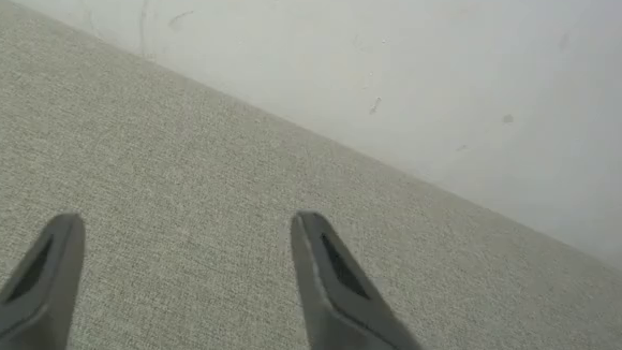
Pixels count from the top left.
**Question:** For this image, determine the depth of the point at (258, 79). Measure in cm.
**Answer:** It's 55.8 cm away.

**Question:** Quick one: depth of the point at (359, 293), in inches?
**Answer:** Around 3.3 in.

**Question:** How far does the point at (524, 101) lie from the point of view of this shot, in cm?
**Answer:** Roughly 56.7 cm from the viewpoint.

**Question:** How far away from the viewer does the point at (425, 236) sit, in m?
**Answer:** Its depth is about 0.356 m.

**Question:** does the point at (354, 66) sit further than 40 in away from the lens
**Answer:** no

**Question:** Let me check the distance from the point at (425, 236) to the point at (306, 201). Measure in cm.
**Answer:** I'd say 8.0 cm.

